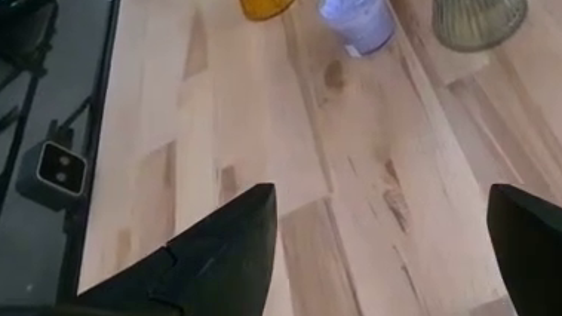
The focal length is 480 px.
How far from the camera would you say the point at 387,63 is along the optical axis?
35.8cm

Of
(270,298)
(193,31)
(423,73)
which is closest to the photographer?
(270,298)

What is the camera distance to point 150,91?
50.6 centimetres

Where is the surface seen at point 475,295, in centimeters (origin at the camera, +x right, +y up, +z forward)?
(10.3, -7.3, 24.7)

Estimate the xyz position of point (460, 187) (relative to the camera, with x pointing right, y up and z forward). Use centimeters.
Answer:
(10.8, -1.8, 27.9)

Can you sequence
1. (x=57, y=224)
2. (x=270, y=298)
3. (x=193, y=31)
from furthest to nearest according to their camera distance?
(x=193, y=31)
(x=57, y=224)
(x=270, y=298)

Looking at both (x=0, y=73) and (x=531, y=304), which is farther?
(x=0, y=73)

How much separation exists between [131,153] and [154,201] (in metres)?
0.074

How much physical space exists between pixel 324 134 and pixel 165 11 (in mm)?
319

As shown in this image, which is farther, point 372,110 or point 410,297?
point 372,110

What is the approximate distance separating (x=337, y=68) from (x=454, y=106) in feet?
0.358

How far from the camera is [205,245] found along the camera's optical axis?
77 millimetres

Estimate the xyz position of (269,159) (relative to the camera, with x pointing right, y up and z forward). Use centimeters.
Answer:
(-0.8, -0.1, 37.3)

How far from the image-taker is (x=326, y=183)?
1.094 ft

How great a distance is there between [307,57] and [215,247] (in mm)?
349

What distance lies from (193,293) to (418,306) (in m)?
0.223

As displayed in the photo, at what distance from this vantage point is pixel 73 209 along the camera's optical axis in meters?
0.455

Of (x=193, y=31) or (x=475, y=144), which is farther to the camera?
(x=193, y=31)

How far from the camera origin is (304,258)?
1.028ft

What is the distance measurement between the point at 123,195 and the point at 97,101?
0.154 meters

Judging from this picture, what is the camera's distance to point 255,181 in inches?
14.54

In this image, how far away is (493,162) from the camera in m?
0.276

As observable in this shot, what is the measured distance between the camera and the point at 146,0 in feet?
2.029
